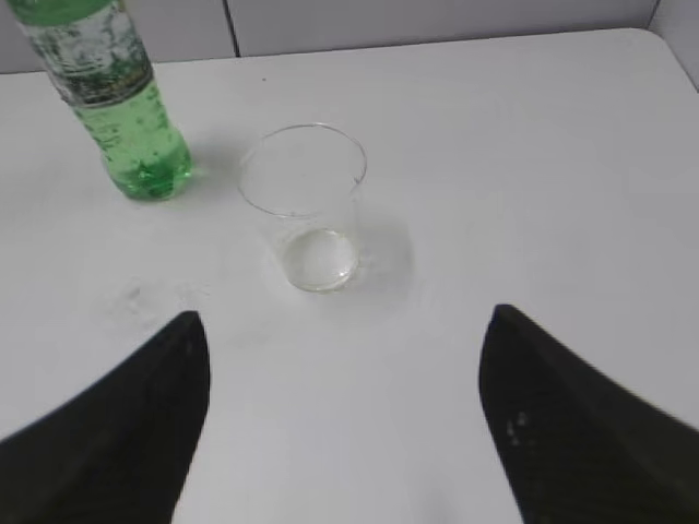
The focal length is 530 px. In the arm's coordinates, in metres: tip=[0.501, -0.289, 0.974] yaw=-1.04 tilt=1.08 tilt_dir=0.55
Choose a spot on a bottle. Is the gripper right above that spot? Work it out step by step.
Bottle: pixel (85, 40)
Where the gripper would land: (354, 520)
Offset right in the picture ≈ -0.142 m
Offset up in the picture ≈ 0.218 m
Picture right, in the arm's axes = (cos(yaw), sin(yaw)) = (cos(-1.04), sin(-1.04)) = (0.506, -0.862)
Picture up, in the arm's axes = (-sin(yaw), cos(yaw)) = (0.862, 0.506)
Move = offset right × picture right + offset up × picture up = -0.142 × (0.506, -0.862) + 0.218 × (0.862, 0.506) = (0.116, 0.233) m
New position = tip + move = (0.501, -0.289) + (0.116, 0.233) = (0.617, -0.056) m
Length of the move = √(0.116² + 0.233²) = 0.260 m
Lined up (within 0.02 m)? 0.260 ≥ 0.02, so no
